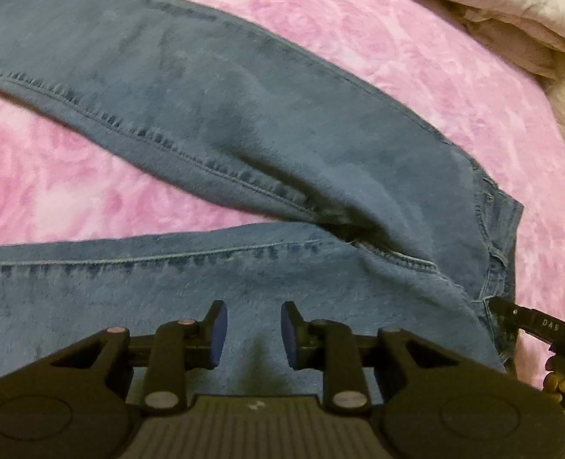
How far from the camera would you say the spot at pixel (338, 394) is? 64 mm.
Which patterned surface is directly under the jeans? The pink patterned fabric
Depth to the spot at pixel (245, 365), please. 199 mm.
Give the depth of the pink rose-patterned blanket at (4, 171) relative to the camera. 185 mm.
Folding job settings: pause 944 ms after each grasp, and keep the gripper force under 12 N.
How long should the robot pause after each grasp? It should pause for 944 ms after each grasp.
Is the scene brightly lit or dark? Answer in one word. Bright
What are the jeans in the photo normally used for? Wearing on the legs
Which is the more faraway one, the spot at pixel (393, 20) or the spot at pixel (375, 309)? The spot at pixel (393, 20).
